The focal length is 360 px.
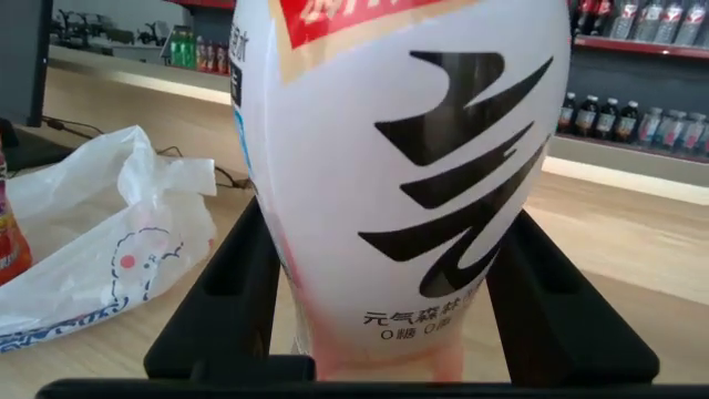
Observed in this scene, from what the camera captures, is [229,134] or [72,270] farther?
[229,134]

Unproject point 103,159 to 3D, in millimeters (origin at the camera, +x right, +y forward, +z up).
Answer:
(-308, 452, 55)

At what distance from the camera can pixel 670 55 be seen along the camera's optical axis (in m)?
1.505

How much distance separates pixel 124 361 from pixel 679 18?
2.016m

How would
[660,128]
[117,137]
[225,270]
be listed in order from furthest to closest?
1. [660,128]
2. [117,137]
3. [225,270]

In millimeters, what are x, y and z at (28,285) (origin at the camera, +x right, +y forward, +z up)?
(-256, 289, -65)

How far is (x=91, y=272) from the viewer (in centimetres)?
31.1

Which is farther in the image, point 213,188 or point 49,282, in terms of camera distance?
point 213,188

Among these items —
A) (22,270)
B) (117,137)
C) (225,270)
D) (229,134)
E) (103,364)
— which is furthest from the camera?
(229,134)

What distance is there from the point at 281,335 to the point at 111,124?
72.1 centimetres

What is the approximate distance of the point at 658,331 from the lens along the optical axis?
392 millimetres

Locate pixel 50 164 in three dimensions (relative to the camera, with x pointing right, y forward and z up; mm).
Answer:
(-532, 642, 68)

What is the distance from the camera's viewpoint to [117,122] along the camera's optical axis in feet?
2.590

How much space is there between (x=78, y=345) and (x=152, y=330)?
56 millimetres

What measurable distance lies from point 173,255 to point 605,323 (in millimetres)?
357

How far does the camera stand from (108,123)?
80.4 cm

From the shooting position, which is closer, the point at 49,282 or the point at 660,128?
the point at 49,282

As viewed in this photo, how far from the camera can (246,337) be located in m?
0.072

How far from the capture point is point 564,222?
485 millimetres

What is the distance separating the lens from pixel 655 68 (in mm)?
1541

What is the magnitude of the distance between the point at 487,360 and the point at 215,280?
0.326 m

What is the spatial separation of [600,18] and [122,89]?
1778 mm

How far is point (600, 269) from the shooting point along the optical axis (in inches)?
19.13
